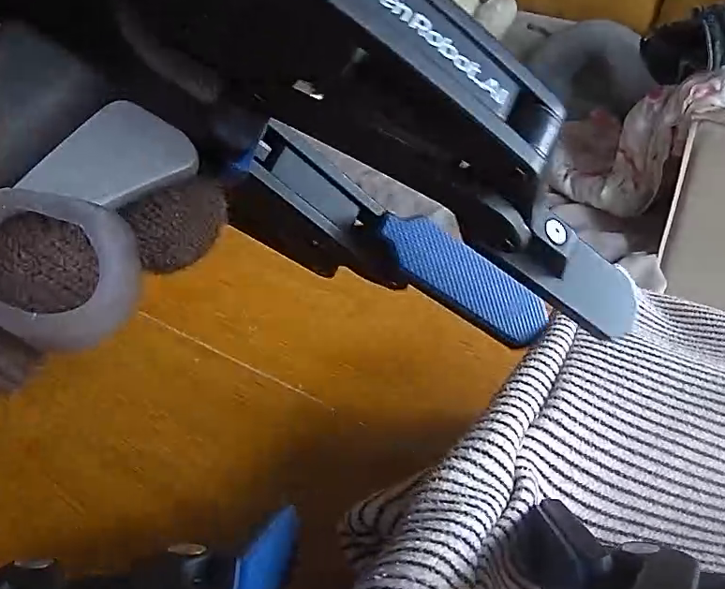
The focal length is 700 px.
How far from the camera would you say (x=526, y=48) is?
4.643ft

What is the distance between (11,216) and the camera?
12.0 cm

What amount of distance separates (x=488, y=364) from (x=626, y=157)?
2.095ft

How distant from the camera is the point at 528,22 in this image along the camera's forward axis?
4.651ft

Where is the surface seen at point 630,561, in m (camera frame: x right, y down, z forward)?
(0.039, 0.038, 0.090)

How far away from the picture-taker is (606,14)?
1.451 meters

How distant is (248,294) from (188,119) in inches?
9.78

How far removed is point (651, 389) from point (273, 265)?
11.65 inches

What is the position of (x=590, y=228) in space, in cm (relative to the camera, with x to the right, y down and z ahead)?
(29.8, -9.1, 88.6)

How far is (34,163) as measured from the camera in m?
0.134

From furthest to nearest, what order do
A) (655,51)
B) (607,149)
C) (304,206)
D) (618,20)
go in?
(618,20), (607,149), (655,51), (304,206)

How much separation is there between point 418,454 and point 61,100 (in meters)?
0.193

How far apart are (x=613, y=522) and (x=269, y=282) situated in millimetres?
295

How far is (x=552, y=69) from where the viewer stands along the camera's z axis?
137.1 centimetres

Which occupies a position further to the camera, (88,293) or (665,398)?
(665,398)

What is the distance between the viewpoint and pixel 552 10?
4.971ft

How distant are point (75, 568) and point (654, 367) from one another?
0.182 metres

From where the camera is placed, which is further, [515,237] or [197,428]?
[197,428]

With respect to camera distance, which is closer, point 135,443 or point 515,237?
point 515,237

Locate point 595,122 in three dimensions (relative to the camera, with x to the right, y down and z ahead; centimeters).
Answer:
(43.9, -33.6, 126.3)

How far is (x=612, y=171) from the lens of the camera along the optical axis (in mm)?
901

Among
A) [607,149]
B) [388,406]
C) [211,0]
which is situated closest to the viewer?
[211,0]

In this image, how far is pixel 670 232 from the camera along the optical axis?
2.553 ft
